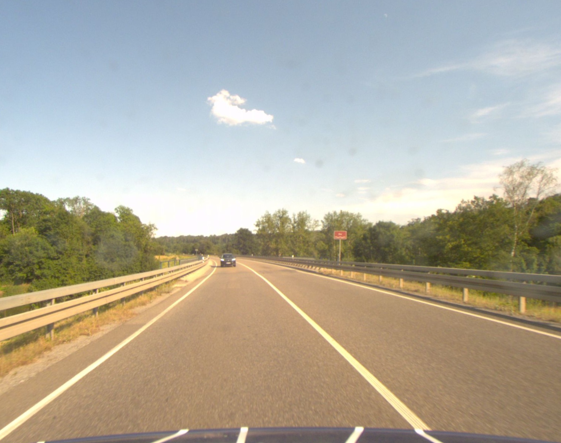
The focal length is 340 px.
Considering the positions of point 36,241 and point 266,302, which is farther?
point 36,241

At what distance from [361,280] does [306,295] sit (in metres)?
6.57

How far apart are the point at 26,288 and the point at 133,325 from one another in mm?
81330

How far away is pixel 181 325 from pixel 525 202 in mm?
52594

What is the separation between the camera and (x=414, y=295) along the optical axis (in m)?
12.1

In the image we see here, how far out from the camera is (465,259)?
133 ft

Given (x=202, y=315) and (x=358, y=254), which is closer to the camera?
(x=202, y=315)

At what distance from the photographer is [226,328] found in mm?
7308

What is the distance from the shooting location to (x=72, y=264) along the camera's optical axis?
73564 millimetres

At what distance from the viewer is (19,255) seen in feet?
229

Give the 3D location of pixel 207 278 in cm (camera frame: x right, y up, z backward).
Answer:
(-508, -392, -2238)

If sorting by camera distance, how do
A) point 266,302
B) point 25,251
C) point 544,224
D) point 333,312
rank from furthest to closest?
point 25,251 → point 544,224 → point 266,302 → point 333,312

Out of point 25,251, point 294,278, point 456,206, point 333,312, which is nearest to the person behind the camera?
point 333,312

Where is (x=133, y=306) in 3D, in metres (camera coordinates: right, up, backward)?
(-4.85, -2.79, -10.43)

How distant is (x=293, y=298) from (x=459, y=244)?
34.9m

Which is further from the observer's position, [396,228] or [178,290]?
[396,228]

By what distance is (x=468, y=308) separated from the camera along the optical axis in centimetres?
939

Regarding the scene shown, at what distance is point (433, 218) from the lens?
46070 mm

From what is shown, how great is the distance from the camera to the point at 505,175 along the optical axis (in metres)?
51.4

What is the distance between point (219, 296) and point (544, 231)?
53.9 metres

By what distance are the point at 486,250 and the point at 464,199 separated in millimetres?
6795

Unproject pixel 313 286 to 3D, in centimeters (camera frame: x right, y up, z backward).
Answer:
(137, -295, -1513)

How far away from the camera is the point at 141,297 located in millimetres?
11644
